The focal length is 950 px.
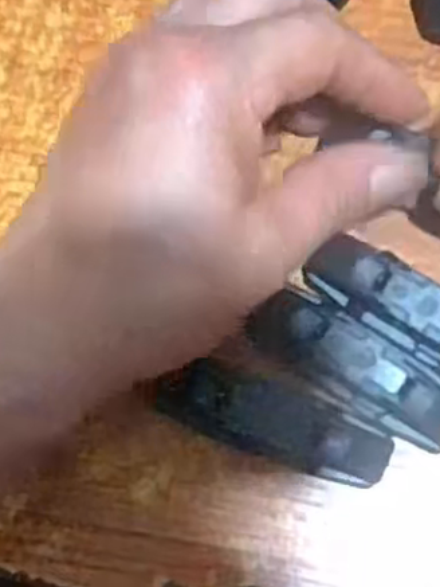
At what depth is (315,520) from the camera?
28.6 centimetres

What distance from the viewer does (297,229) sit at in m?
0.252

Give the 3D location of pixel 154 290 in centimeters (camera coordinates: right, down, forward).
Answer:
(-1.6, 0.0, 23.8)

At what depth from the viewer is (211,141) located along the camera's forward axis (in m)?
0.232

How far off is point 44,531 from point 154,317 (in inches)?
3.54

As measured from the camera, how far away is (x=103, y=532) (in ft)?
0.951

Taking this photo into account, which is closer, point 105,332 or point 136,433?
point 105,332

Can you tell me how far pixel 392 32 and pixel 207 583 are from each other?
0.185m

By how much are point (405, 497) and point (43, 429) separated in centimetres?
11.7

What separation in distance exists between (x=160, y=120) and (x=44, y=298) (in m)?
0.051

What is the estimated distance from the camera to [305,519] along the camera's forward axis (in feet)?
0.940

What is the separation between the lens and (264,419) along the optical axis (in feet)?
0.912

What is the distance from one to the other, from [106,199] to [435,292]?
103mm

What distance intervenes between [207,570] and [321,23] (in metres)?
0.160

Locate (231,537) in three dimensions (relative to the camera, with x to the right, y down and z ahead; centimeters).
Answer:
(0.3, 7.4, 28.5)

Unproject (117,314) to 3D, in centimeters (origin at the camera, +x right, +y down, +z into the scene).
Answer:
(-2.5, 0.6, 23.8)

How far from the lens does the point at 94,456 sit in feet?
0.964

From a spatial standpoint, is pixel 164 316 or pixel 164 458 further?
pixel 164 458

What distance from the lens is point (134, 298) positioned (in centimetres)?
23.8

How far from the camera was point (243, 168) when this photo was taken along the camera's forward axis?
0.785ft

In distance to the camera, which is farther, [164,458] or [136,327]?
[164,458]
